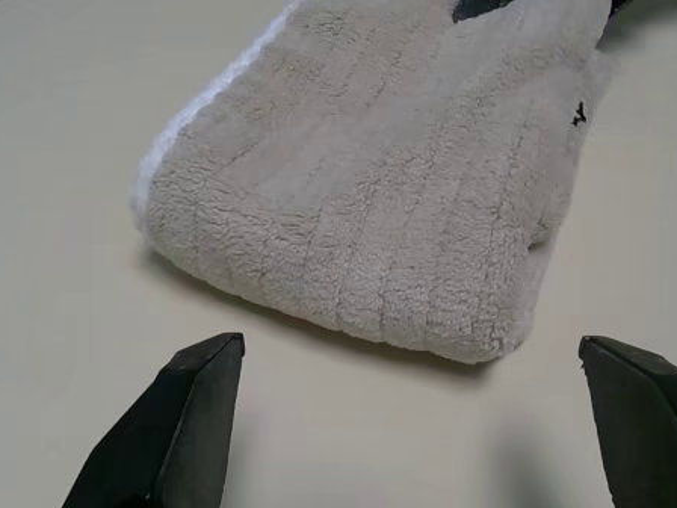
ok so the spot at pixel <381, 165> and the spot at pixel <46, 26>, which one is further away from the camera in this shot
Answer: spot at pixel <46, 26>
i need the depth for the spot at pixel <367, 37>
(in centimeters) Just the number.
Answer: 24.4
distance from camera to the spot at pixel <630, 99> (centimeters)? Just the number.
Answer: 29.1
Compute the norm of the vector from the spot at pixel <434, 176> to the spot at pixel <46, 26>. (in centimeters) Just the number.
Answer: 32.9
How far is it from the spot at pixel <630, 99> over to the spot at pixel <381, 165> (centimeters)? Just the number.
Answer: 16.7
